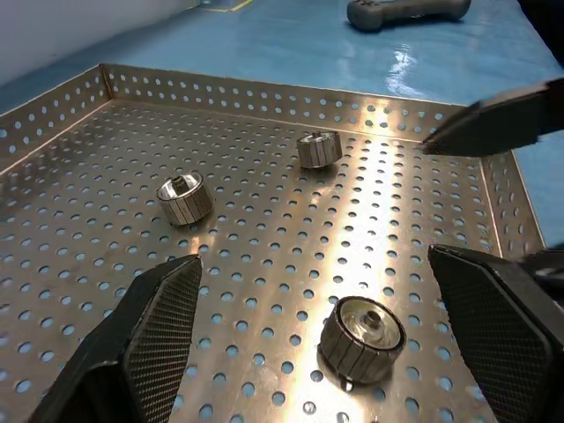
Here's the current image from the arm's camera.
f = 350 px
**narrower than 1 inch, the ribbed metal roller located at (x=320, y=150)? Answer yes or no.**
no

**Checking: how far is the ribbed metal roller located at (x=320, y=150) from my camera right now? Roughly is fine. Say it as you would aloud.**
eleven inches

